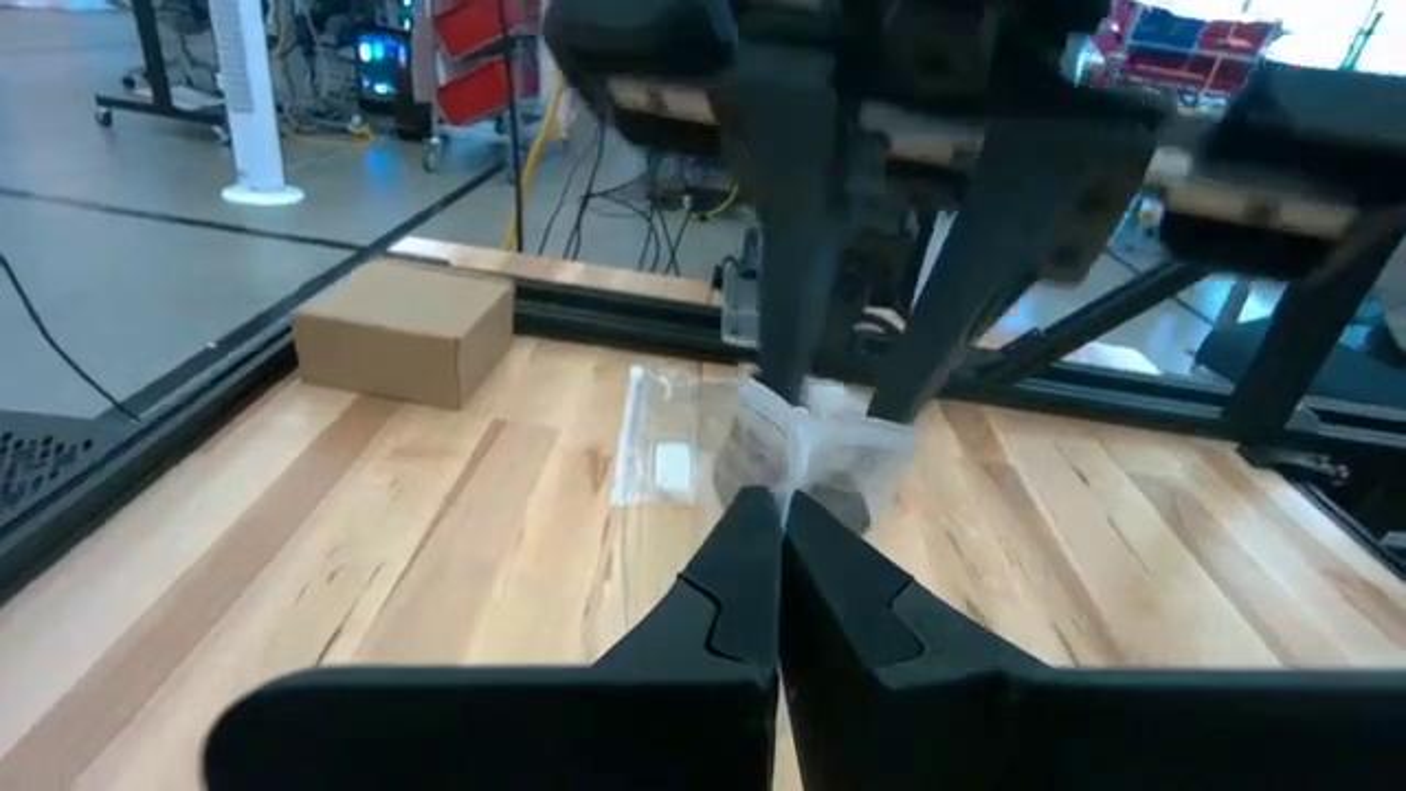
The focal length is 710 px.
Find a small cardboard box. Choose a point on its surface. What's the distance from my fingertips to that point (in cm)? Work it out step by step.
Where the fingertips would meet: pixel (774, 527), depth ≈ 11.0 cm
Small cardboard box: pixel (403, 337), depth ≈ 43.2 cm
Forward = object depth − fingertip depth = 43.2 − 11.0 = 32.2 cm
Right of the fingertips ≈ -19.6 cm
Down from the fingertips ≈ -5.9 cm
Total distance = √(forward² + right² + down²) = √(32.2² + (-19.6)² + (-5.9)²) = 38.2 cm
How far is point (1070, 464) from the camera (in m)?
0.513
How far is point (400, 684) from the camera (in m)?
0.034
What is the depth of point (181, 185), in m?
3.015
